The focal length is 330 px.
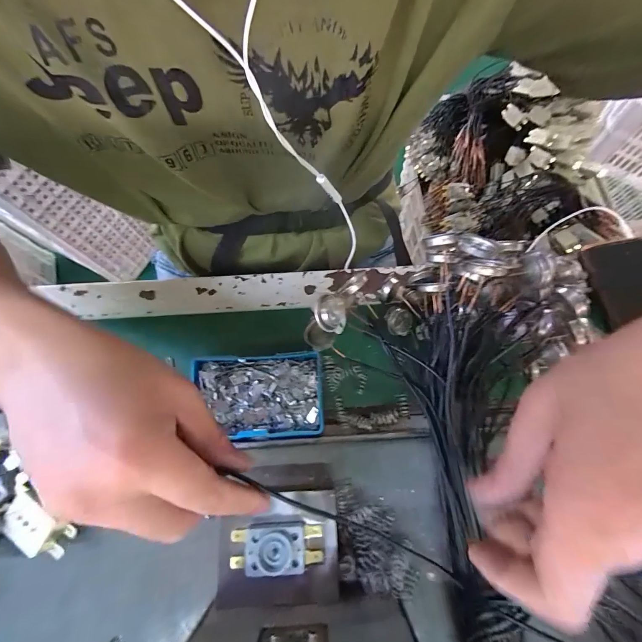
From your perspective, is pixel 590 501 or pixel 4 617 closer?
pixel 590 501

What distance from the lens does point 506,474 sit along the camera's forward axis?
6.19 inches

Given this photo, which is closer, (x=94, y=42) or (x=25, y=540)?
(x=94, y=42)

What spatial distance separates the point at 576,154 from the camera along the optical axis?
59.1 cm

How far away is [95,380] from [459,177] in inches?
29.90

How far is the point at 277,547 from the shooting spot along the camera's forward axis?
0.22 m

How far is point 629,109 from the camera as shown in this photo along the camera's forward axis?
2.282ft

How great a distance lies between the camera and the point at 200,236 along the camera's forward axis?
375mm

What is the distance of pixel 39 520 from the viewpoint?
23.6 cm

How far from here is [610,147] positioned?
0.77 meters

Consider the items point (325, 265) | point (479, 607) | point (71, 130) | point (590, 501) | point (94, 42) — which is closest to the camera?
point (590, 501)

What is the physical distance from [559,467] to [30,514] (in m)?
0.33

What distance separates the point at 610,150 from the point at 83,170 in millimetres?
1059

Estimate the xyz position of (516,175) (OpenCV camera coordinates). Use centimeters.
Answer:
(38.7, -28.9, 63.6)

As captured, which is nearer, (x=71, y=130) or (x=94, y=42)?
(x=94, y=42)

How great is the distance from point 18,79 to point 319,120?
0.18 m

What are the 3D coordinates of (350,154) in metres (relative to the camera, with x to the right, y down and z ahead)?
(0.022, -0.128, 0.249)

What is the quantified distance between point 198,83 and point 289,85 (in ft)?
0.18

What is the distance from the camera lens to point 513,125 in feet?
2.15

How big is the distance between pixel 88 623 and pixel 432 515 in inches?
10.13

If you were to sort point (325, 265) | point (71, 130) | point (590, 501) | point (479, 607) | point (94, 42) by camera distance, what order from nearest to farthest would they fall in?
1. point (590, 501)
2. point (94, 42)
3. point (479, 607)
4. point (71, 130)
5. point (325, 265)

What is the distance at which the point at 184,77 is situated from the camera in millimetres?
195

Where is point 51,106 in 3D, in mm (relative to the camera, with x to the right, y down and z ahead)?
(-170, -136, 212)
